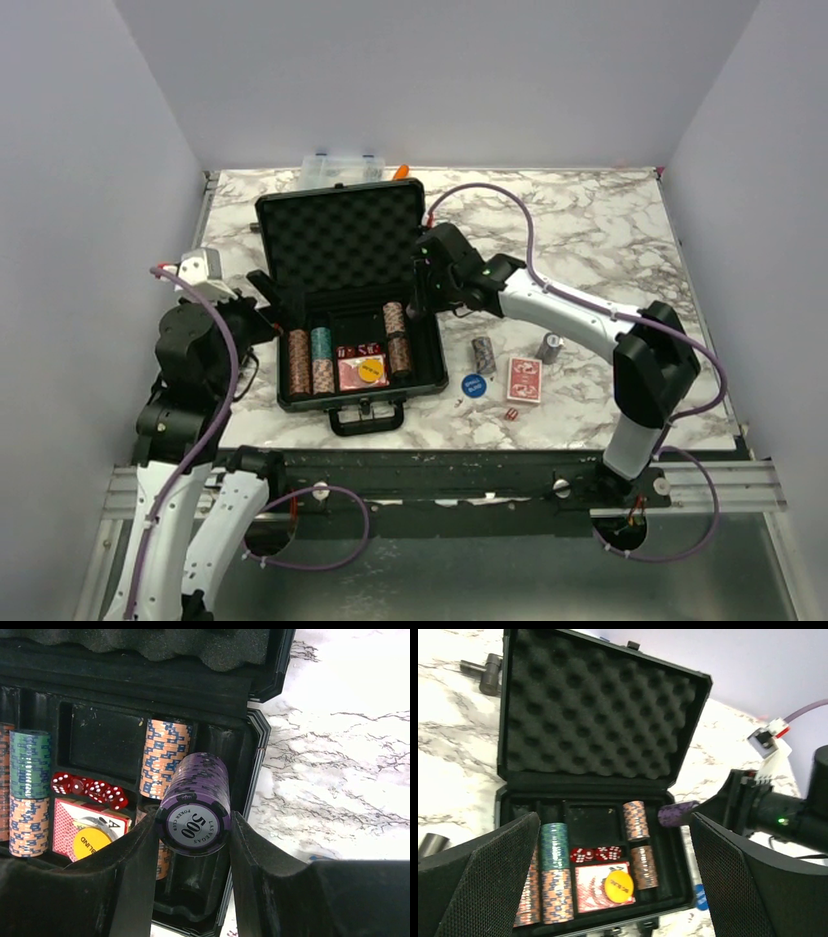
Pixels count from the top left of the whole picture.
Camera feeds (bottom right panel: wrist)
**How far is the yellow button @ (617, 882) from where the fingertips are? Tell me briefly.**
27.5 centimeters.

